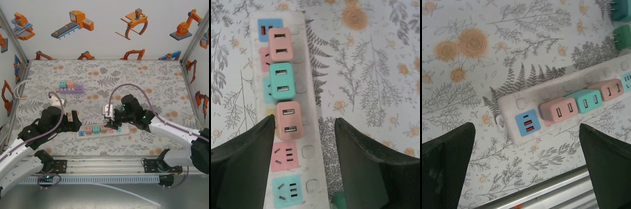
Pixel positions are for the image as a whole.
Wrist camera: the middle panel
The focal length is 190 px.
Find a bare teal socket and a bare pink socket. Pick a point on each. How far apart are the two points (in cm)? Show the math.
Bare teal socket: at (286, 191), depth ≈ 22.6 cm
Bare pink socket: at (284, 156), depth ≈ 23.2 cm
Offset across the image ≈ 4.0 cm
Depth offset = 23.2 - 22.6 = 0.6 cm
Total distance = √(offset across the image² + depth offset²) = √(4.0² + 0.6²) = 4.0 cm
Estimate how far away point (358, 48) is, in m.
0.31
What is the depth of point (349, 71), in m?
0.30
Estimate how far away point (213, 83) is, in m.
0.26
